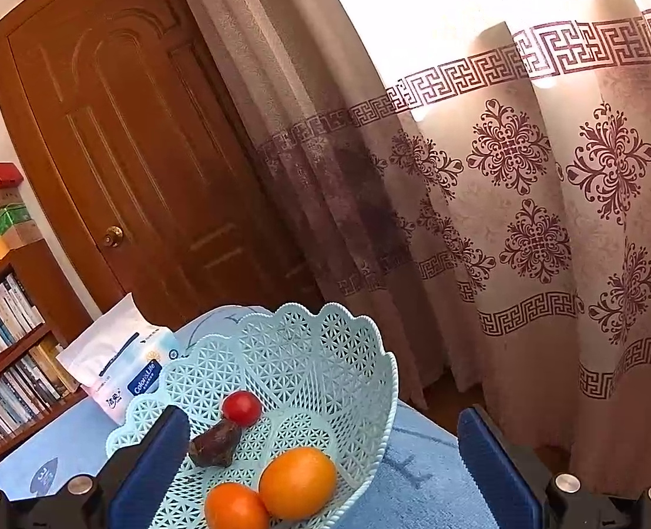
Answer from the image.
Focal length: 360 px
How much distance separates the camera from the surface at <22, 201>?
about 95.2cm
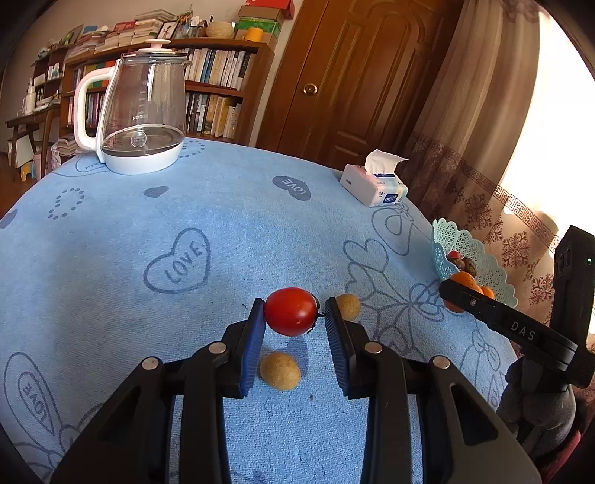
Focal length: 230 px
How much distance separates the camera from the surface at <437, 189>?
about 82.0cm
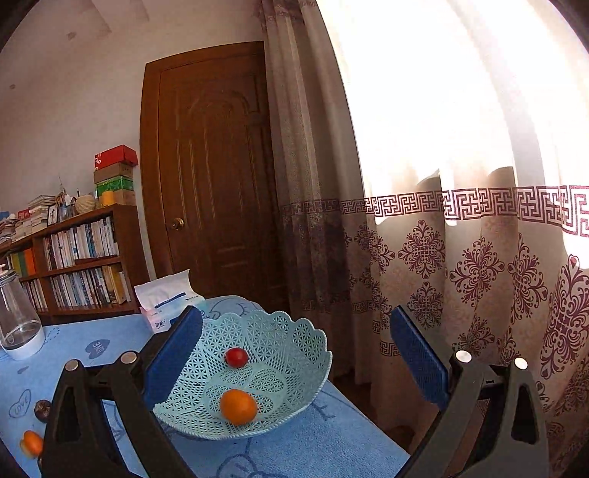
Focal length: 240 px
How much distance separates the camera from the surface at <316, 79>?
about 79.7cm
